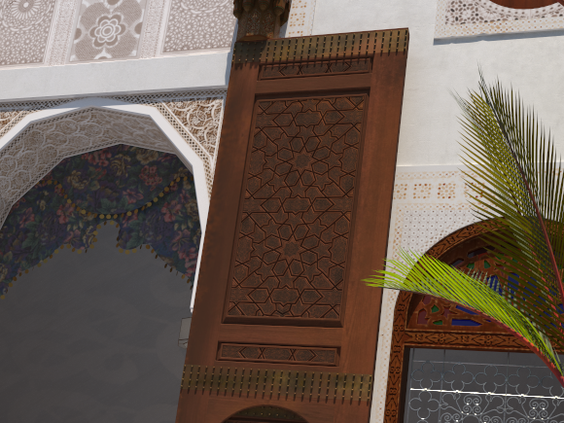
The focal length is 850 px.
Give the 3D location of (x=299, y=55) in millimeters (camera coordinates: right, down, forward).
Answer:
(53, -492, 2930)

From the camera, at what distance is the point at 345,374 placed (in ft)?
7.88

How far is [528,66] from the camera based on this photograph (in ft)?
9.13

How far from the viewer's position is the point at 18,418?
5245mm

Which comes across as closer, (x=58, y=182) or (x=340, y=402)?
(x=340, y=402)

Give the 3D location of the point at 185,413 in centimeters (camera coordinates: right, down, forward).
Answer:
(-29, 60, 247)

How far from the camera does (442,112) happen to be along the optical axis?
9.15 ft

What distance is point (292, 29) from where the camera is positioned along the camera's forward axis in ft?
10.1

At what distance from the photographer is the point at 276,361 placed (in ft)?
8.14

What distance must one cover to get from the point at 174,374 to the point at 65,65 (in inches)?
95.1

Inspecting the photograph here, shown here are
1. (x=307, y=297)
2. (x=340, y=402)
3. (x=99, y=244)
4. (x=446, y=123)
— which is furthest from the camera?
(x=99, y=244)

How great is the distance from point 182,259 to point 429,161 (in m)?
0.95

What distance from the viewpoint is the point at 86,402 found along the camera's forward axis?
5184mm

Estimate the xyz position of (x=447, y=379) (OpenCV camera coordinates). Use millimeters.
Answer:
(919, 925, 4714)

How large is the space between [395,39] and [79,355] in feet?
10.8

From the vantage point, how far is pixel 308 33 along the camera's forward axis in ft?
9.98

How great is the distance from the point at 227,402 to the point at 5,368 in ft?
11.3

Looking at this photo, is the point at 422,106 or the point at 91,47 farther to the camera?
the point at 91,47

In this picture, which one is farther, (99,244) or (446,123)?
(99,244)

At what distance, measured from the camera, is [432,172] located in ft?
8.85

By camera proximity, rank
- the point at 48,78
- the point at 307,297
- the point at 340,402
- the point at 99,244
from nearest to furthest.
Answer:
the point at 340,402 < the point at 307,297 < the point at 48,78 < the point at 99,244

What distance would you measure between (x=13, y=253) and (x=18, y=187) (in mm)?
259

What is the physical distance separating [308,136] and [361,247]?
1.41 ft
